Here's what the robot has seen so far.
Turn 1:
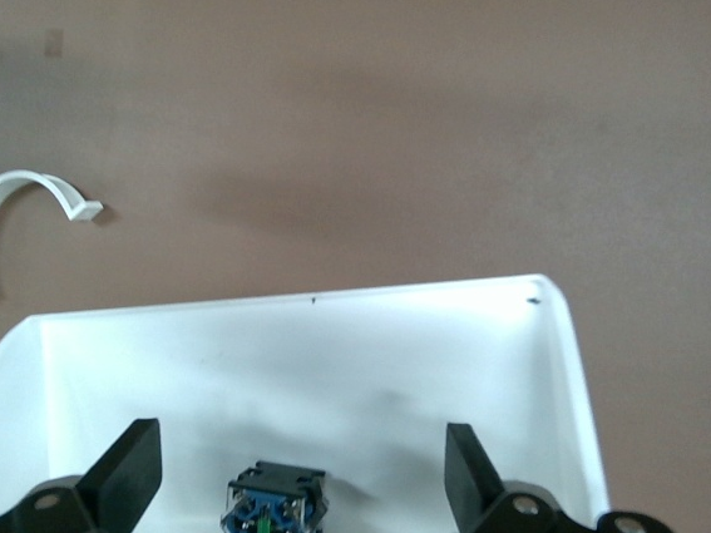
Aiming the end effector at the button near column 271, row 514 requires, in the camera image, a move down.
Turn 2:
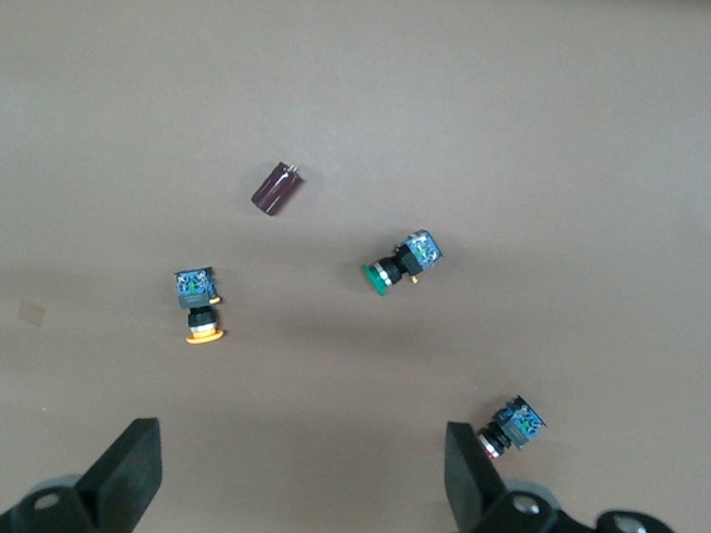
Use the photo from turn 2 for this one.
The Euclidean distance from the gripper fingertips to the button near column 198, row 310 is thirty-eight centimetres.
